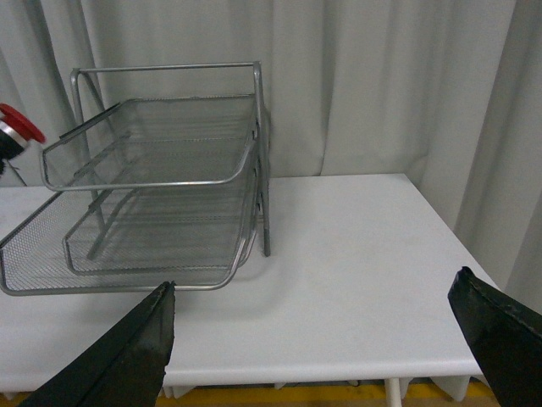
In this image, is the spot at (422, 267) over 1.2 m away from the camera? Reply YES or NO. NO
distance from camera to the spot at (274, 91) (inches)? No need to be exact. 25 in
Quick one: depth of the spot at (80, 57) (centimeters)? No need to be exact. 61 cm
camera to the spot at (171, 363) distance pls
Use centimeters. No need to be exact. 37 cm
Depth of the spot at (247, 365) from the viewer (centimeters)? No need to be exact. 37 cm
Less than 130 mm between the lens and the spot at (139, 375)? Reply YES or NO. YES
